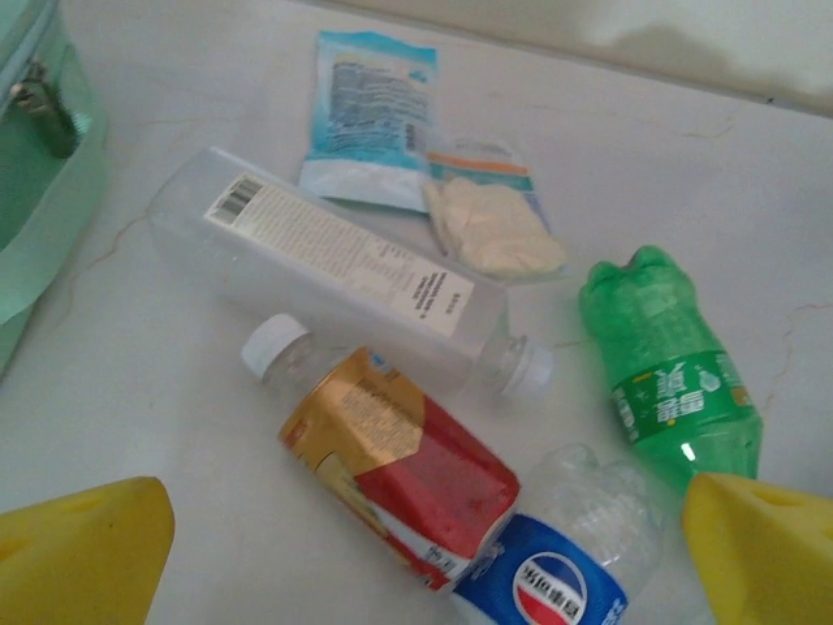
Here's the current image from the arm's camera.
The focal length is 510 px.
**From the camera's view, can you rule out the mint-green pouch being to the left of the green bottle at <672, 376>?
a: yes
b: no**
b

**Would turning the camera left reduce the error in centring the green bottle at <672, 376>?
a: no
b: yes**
a

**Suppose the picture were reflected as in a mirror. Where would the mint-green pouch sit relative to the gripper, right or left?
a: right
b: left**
a

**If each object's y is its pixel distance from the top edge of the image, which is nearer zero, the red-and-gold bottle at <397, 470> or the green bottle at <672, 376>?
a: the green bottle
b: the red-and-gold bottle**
a

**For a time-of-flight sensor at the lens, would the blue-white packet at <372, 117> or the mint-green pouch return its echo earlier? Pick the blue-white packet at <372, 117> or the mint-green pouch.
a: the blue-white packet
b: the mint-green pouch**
b

